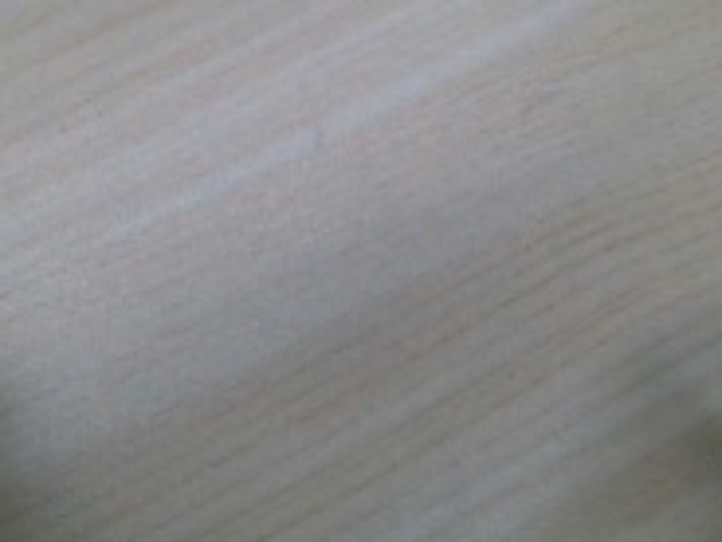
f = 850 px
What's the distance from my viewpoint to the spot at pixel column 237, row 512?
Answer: Looks like 9.2 cm.
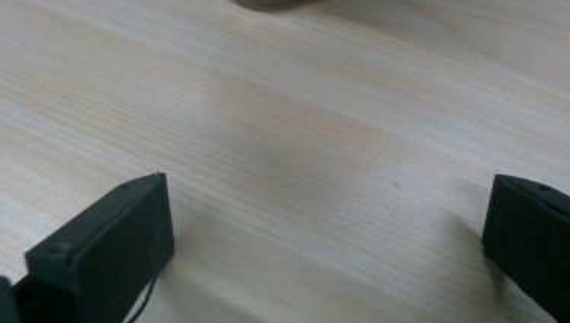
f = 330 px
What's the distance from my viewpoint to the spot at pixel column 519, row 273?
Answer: Looks like 7.5 cm.
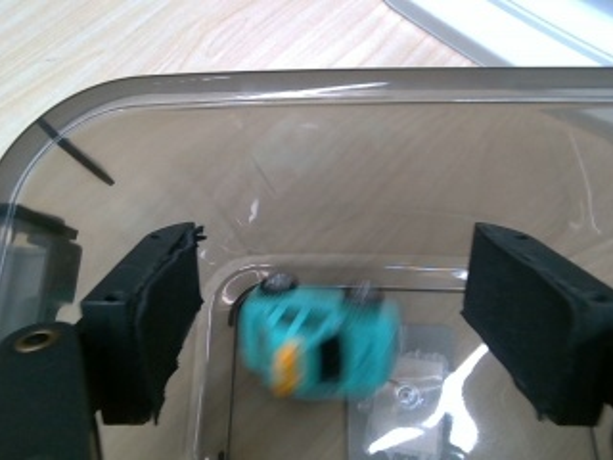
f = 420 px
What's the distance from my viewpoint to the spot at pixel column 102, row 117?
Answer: Looks like 9.8 cm.
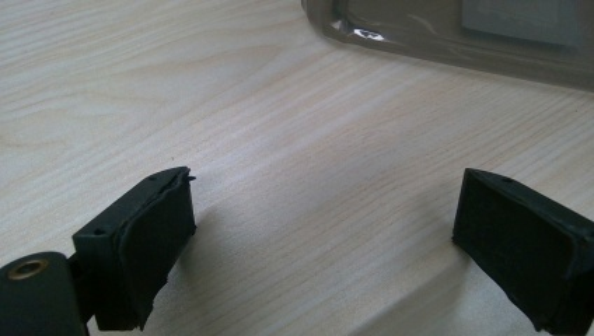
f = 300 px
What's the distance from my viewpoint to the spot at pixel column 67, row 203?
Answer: Looks like 10.4 cm.
